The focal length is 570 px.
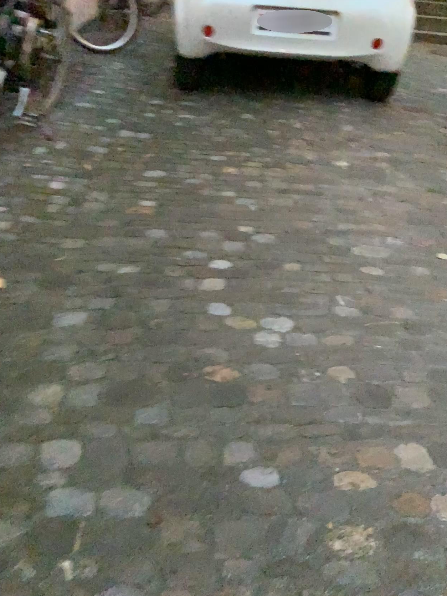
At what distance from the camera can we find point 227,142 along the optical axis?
3.46 metres

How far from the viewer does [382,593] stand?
1145mm

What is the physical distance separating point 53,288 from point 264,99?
9.40 feet

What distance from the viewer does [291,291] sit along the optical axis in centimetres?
208

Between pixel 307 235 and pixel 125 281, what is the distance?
0.84m

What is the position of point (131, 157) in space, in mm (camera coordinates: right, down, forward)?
(-512, -777, 3160)

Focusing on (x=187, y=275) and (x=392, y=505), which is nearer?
(x=392, y=505)

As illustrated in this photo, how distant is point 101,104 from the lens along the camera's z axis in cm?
399

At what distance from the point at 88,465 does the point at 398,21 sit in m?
3.66

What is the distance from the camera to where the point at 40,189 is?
107 inches

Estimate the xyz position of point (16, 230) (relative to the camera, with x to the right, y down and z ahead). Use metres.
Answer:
(-0.86, -0.28, 2.38)

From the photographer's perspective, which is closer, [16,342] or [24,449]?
[24,449]

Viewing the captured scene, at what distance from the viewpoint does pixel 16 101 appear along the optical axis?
3.44m

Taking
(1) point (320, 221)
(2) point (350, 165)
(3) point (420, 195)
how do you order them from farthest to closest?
(2) point (350, 165) → (3) point (420, 195) → (1) point (320, 221)

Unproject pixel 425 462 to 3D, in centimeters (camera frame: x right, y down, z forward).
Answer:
(51, 42, 143)

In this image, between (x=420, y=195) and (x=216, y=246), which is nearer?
(x=216, y=246)

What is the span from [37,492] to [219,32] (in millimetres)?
3416

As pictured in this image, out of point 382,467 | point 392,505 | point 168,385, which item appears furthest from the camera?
point 168,385

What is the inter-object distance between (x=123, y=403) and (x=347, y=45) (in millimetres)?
3262

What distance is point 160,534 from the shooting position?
124 centimetres

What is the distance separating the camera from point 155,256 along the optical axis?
2255mm

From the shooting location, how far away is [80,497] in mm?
1309

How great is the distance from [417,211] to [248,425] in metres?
1.69
